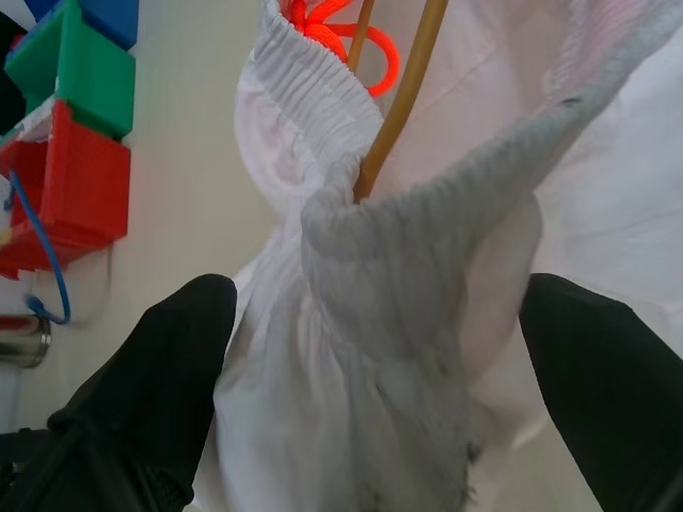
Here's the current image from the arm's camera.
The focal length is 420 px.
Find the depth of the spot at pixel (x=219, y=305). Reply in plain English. Roughly 3.1 inches from the viewpoint.
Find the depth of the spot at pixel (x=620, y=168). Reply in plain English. Roughly 6.7 inches from the viewpoint.
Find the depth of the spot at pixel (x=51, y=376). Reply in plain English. Roughly 17.0 inches from the viewpoint.
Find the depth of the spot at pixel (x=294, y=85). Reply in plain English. Roughly 5.3 inches from the viewpoint.
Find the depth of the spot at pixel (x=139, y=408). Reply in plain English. Roughly 2.4 inches from the viewpoint.
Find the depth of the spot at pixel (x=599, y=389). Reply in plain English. Roughly 2.8 inches from the viewpoint.
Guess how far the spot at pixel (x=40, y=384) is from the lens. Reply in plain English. Maybe 17.3 inches.
